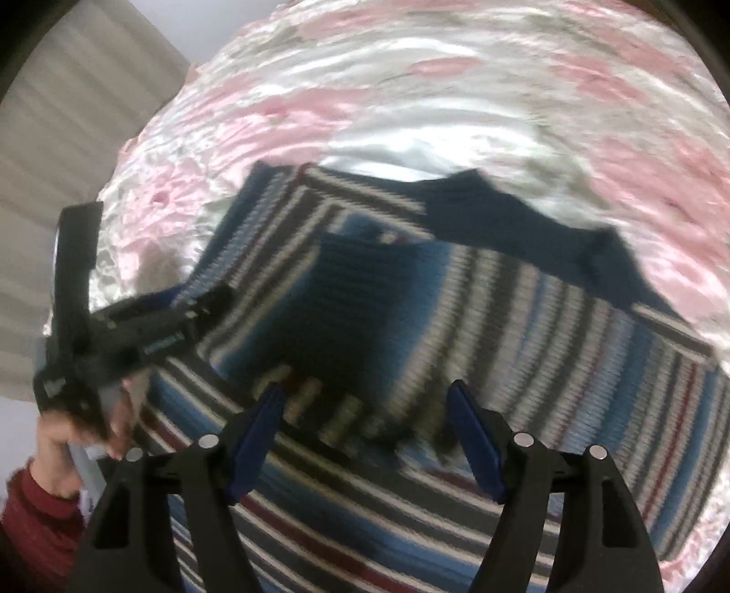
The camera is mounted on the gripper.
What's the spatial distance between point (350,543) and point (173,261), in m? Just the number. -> 0.31
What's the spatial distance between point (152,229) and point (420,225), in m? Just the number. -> 0.33
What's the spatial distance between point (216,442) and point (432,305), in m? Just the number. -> 0.14
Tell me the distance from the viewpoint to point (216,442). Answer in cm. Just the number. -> 7
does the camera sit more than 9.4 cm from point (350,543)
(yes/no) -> yes
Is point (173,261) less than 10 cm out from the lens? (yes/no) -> no
